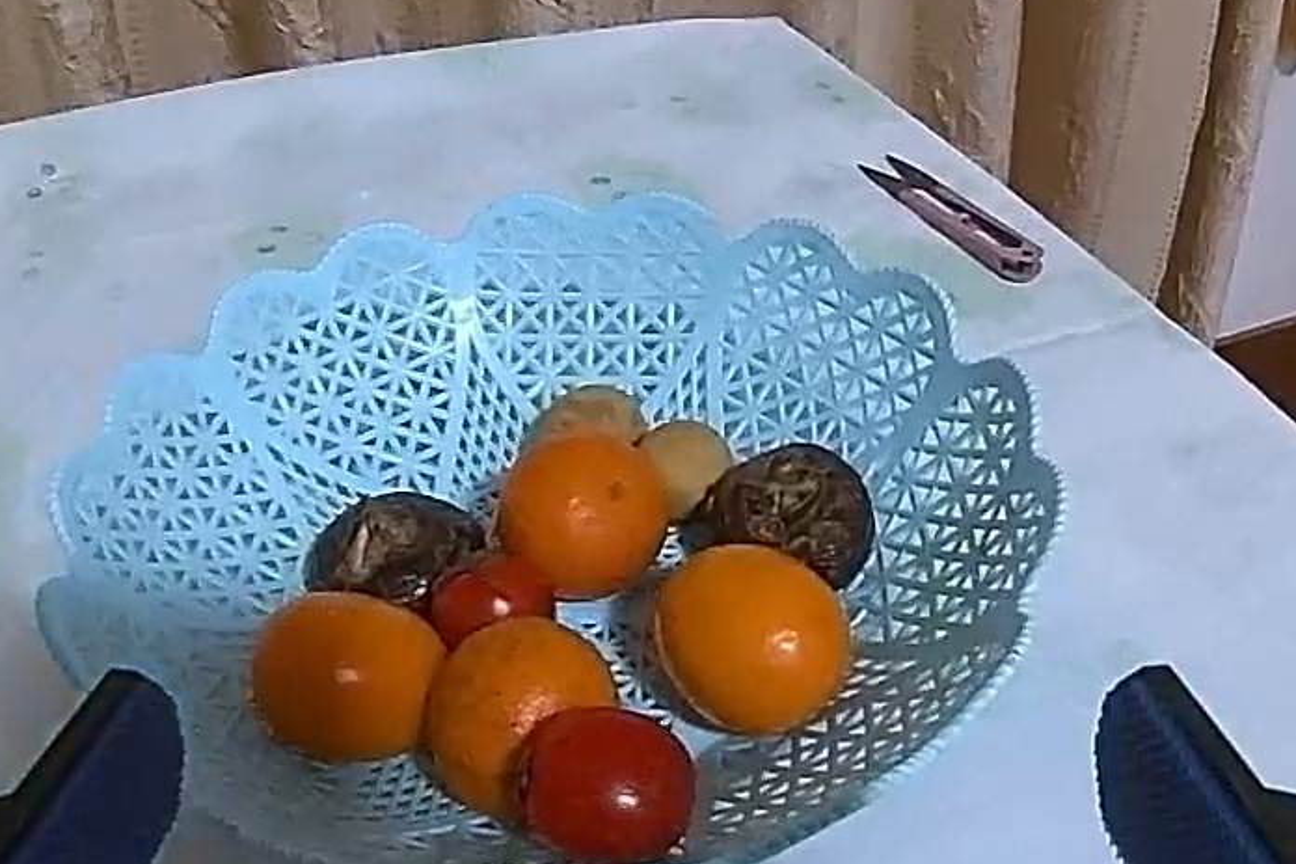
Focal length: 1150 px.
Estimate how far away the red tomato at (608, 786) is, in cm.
19.5
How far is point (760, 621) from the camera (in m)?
0.221
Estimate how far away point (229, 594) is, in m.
0.253
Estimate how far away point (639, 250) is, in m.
0.322
